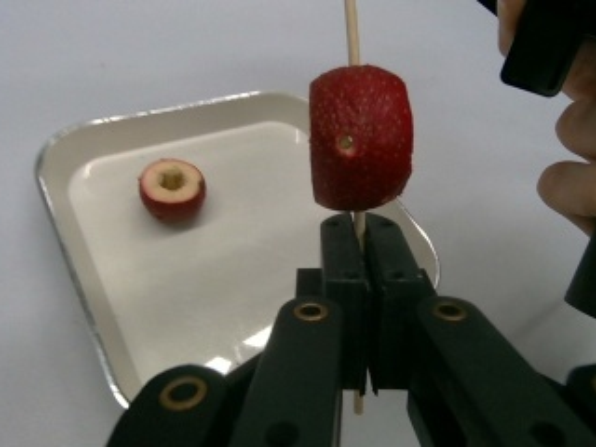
- Estimate the camera's range to the point at (248, 332).
(1) 34 centimetres (2) 12 centimetres (3) 24 centimetres (4) 17 centimetres
- (4) 17 centimetres
- quick q: the point at (64, 92) under 35 centimetres from the cam?
(1) No (2) Yes
- (2) Yes
- ok so the point at (315, 222) and the point at (27, 330), which one is further away from the camera in this shot
(1) the point at (27, 330) (2) the point at (315, 222)
- (2) the point at (315, 222)
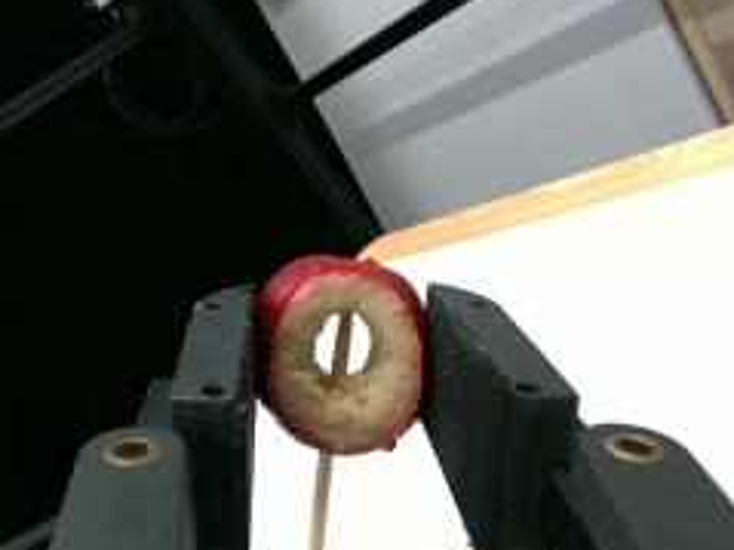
- Estimate the camera's range to the point at (32, 185).
(1) 385 centimetres (2) 215 centimetres (3) 120 centimetres (4) 688 centimetres
- (3) 120 centimetres
- quick q: the point at (139, 112) under 200 centimetres from the cam?
(1) Yes (2) No
- (1) Yes
- ok so the point at (133, 302) and the point at (686, 361), which one is further away from the camera in this shot
(1) the point at (133, 302) (2) the point at (686, 361)
- (1) the point at (133, 302)
